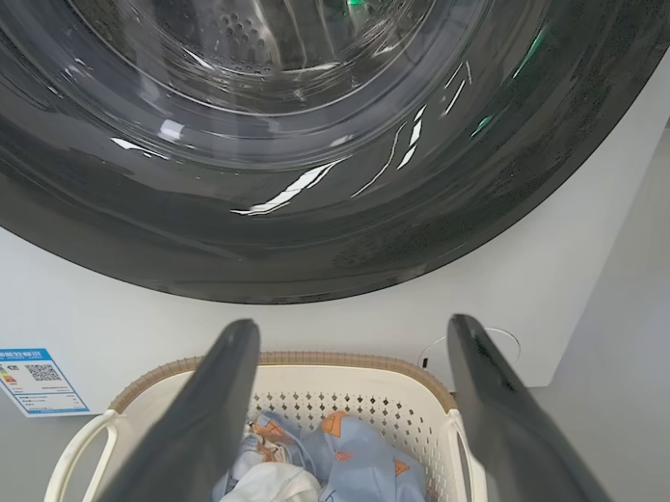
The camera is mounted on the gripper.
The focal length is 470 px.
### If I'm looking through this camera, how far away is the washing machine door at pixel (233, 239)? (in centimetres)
32.3

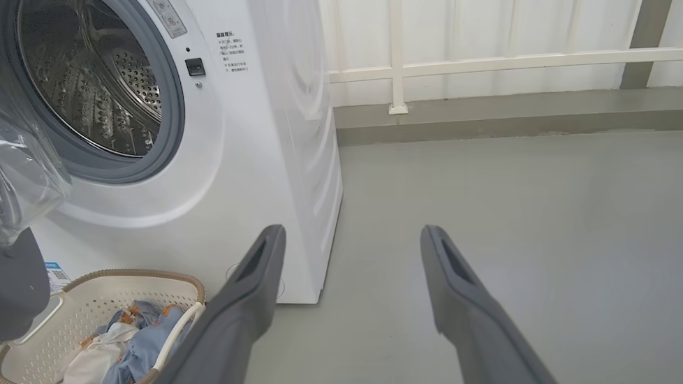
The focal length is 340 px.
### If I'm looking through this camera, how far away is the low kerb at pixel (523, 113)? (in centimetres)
117.6

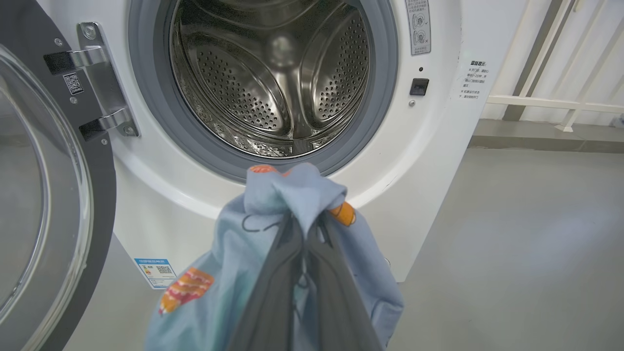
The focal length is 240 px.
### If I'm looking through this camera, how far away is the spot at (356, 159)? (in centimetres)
37.0

